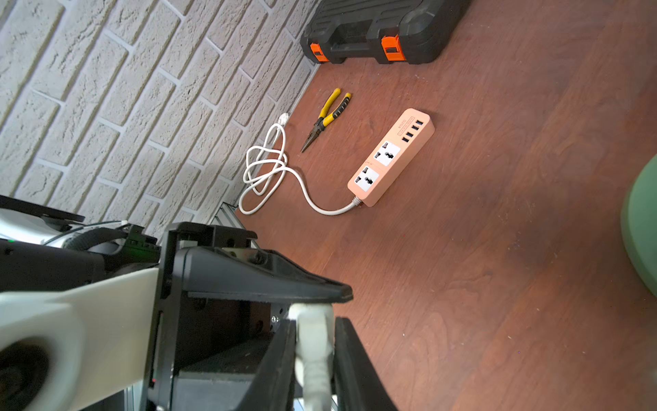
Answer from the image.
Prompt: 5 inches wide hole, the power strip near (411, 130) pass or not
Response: Yes

